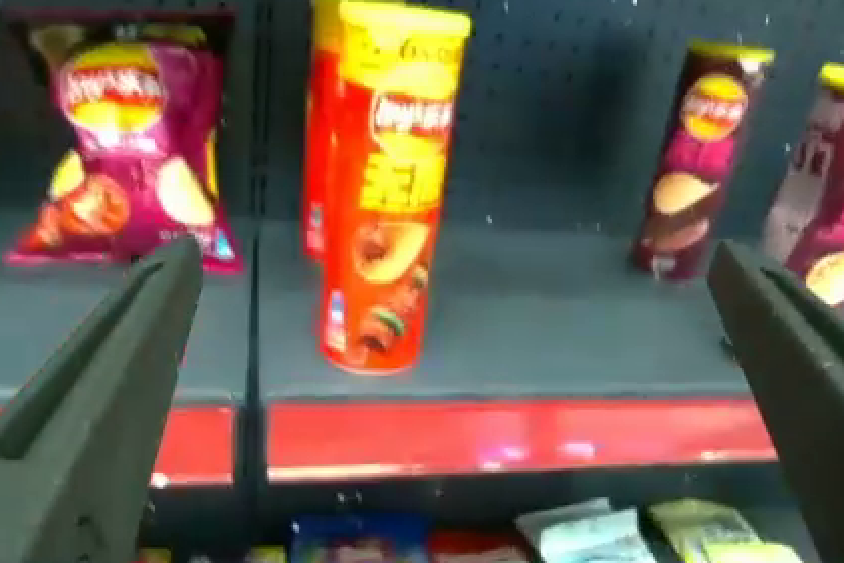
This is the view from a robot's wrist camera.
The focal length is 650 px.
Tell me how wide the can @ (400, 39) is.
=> 6.3 cm.
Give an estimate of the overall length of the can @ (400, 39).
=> 21.0 cm.
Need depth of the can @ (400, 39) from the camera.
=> 33.4 cm.
